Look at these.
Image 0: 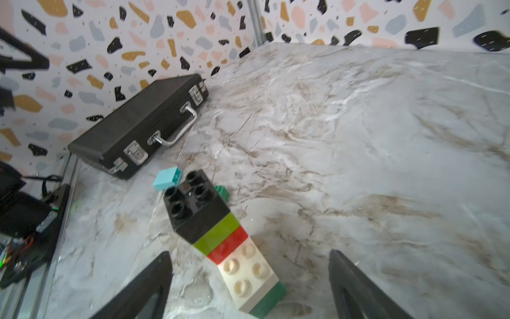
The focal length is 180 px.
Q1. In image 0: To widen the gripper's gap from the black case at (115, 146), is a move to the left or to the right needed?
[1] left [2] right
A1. 2

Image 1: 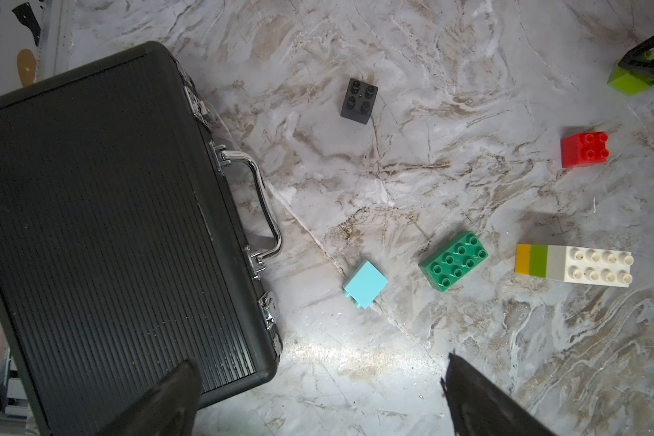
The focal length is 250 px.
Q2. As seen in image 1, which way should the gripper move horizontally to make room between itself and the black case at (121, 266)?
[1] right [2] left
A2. 1

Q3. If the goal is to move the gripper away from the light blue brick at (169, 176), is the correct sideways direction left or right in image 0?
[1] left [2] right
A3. 2

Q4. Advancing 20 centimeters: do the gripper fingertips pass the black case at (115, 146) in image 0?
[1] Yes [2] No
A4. 2

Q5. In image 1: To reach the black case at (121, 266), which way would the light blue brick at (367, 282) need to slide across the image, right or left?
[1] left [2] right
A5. 1

